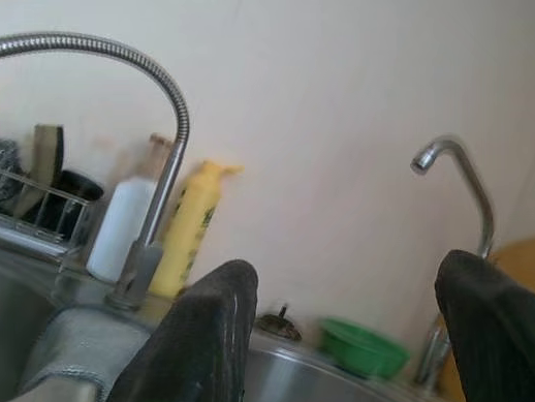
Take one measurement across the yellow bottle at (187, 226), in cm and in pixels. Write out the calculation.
Actual size ≈ 4.9 cm
Edge pixels: (171, 218), (204, 234)
Size in the image = √((204 - 171)² + (234 - 218)²) = 37 px
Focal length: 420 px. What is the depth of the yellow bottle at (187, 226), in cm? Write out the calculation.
Distance = focal length × actual size / size in the image = 420 × 4.9 / 37 = 55.6 cm
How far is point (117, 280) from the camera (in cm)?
50.3
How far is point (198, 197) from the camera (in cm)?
56.1
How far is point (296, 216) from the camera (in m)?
0.654
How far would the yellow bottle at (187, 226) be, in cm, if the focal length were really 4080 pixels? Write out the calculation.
Distance = focal length × actual size / size in the image = 4080 × 4.9 / 37 = 540.3 cm
